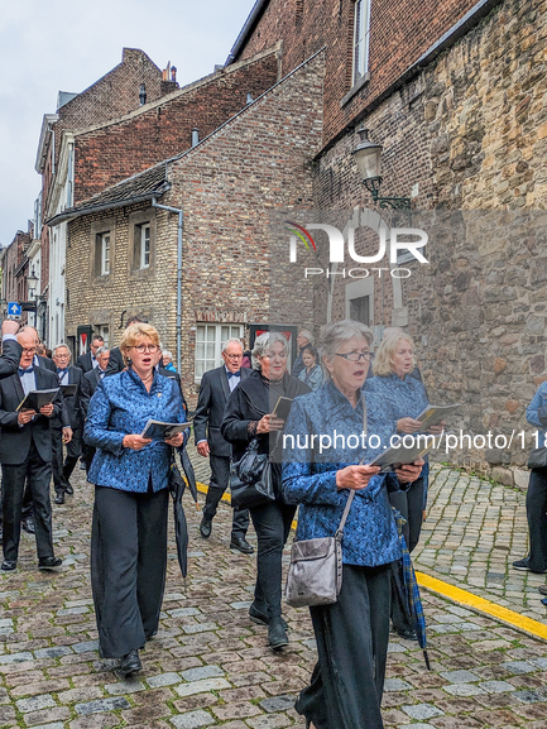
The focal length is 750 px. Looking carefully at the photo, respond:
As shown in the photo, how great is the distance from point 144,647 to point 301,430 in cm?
220

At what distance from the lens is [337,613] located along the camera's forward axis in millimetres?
2821

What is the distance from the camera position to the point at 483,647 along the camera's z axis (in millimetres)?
4528

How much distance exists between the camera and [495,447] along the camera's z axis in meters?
10.1

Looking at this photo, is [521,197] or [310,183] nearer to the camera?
[521,197]

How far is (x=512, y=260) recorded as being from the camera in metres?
9.53

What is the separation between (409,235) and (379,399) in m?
10.1

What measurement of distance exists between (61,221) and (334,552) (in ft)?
68.8

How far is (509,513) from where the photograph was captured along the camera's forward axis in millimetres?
8285

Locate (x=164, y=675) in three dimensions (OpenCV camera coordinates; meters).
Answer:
(-0.58, 1.67, 4.11)

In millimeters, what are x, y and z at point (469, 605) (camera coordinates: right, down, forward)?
(1358, 1670, 5278)

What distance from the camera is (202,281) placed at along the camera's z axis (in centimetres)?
1803

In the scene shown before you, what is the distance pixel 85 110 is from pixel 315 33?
1470 centimetres

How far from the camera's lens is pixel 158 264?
18.4 metres

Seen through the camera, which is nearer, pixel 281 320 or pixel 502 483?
pixel 502 483

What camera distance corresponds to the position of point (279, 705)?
3.75 metres

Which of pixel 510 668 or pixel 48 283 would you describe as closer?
pixel 510 668

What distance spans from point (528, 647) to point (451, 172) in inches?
316

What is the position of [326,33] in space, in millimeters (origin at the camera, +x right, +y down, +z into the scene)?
(1286, -8031, 17916)

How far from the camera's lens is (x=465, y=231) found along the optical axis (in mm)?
10702

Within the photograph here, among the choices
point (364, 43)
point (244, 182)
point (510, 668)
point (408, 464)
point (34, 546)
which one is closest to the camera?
point (408, 464)

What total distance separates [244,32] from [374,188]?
19.4 metres

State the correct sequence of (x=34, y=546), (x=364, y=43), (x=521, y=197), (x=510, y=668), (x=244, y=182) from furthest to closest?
(x=244, y=182), (x=364, y=43), (x=521, y=197), (x=34, y=546), (x=510, y=668)
